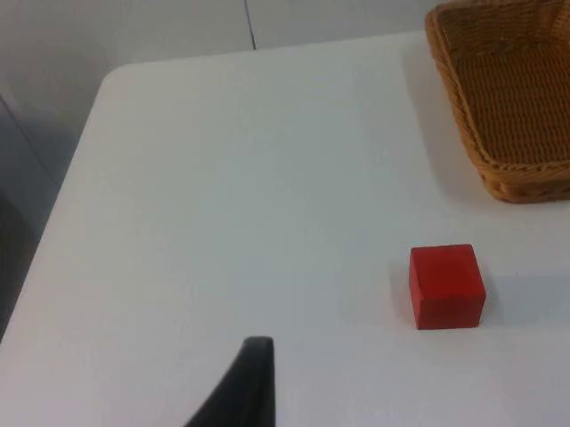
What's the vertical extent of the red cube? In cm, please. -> 5.1
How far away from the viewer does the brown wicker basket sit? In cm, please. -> 64.9
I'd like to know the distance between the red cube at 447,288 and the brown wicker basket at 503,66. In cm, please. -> 35.8
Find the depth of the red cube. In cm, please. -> 41.4
